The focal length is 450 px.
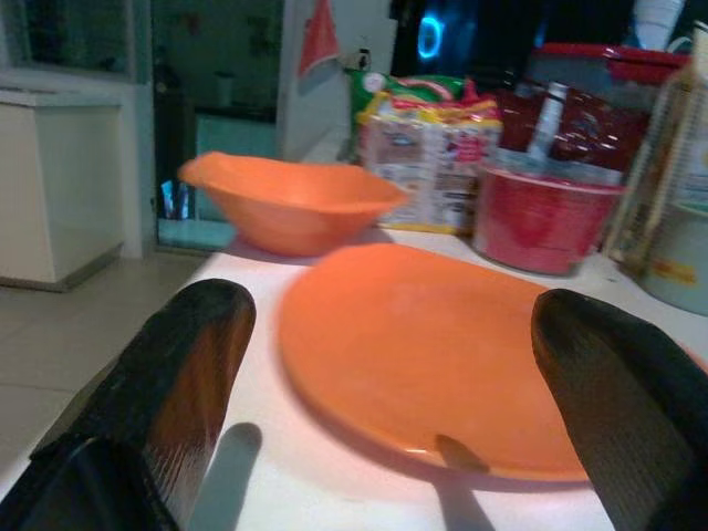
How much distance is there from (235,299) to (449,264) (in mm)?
283

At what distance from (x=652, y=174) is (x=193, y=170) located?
0.437 metres

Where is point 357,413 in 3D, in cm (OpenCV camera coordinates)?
(0.1, 5.8, 17.4)

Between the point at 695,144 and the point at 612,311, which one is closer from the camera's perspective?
the point at 612,311

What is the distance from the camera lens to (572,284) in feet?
1.324

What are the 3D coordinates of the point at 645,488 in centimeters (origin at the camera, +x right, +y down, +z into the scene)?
(4.3, 3.3, 6.5)

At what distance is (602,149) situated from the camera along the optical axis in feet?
1.507

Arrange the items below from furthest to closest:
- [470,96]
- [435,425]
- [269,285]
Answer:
[470,96] > [269,285] > [435,425]

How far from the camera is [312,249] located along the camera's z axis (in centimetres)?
34.5

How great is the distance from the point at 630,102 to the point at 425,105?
9.34 inches

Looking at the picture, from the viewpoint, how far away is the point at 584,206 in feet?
1.249

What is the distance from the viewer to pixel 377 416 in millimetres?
174

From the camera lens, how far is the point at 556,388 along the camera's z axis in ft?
0.302

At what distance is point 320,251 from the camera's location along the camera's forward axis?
349 millimetres

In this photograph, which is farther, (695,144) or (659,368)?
(695,144)

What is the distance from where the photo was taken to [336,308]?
26.5 centimetres

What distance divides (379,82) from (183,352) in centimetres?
52.8

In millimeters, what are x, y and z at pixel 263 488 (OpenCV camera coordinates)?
(-31, 76, 151)

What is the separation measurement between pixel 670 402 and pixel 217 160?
0.408 m

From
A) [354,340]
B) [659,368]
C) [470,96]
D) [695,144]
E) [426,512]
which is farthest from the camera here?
[470,96]

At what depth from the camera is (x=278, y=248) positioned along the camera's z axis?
0.347 meters

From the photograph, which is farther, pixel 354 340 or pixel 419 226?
pixel 419 226
